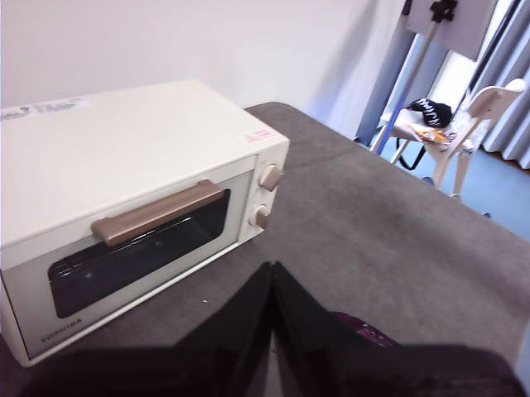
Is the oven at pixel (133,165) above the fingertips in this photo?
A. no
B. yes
B
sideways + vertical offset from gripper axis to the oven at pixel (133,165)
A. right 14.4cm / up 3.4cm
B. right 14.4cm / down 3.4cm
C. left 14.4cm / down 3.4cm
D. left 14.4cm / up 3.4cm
C
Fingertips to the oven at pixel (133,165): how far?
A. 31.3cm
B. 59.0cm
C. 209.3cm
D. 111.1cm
A
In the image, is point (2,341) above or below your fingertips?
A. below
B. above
A
